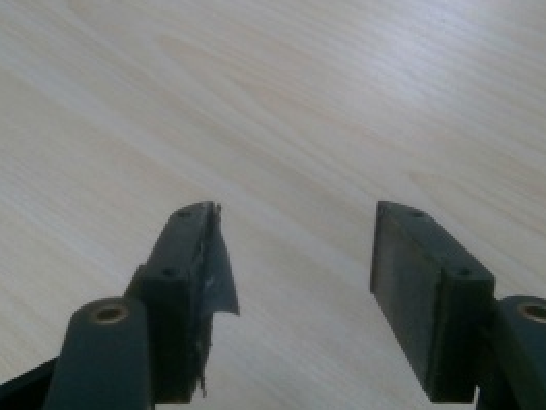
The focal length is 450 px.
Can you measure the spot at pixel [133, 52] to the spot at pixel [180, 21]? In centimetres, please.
Approximately 3.5cm
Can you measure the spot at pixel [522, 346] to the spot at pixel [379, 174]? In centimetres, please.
Approximately 15.3cm
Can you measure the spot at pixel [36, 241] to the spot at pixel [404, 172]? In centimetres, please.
Approximately 16.3cm
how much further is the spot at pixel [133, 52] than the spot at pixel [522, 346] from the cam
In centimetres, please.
Approximately 17.0cm
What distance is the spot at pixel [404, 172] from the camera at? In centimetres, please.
Approximately 21.3cm
